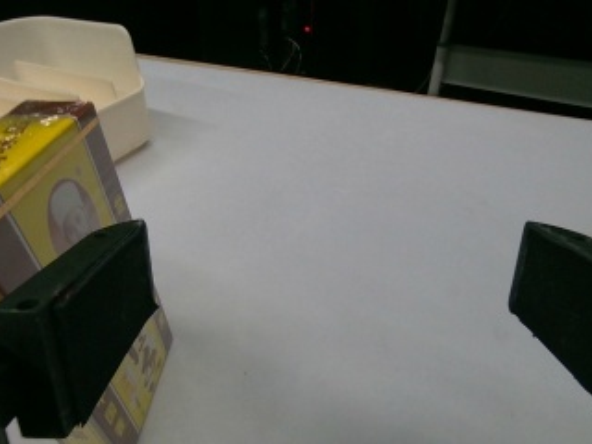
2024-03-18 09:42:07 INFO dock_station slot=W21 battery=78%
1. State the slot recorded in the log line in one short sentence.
The recorded slot is W21.
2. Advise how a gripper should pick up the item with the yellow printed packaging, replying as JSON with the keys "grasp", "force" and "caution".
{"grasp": "close the fingers on two opposite sides of the box", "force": "gentle to moderate", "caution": "avoid crushing the packaging or bumping the nearby bin"}
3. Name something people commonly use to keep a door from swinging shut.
A doorstop
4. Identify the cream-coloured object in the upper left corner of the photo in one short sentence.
It is an open plastic bin or tray with a rounded corner.
5. What's the z-distance of the box at x=15, y=213 from the camera? Use a full sentence.
The box at x=15, y=213 has a depth from the camera of 92 mm.
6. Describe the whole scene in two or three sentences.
Two dark gripper fingers reach in from the left and right over a mostly empty, pale tabletop. A yellow and brownish-purple printed box stands at the left, partly hidden by a finger, with a cream plastic bin behind it. Beyond the table's edge the background is dark, with a small red light near the top.
